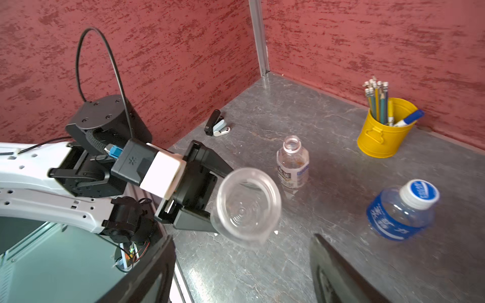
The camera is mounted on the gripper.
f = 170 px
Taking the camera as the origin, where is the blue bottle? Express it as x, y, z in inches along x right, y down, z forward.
(9.0, 3.2, 9.4)
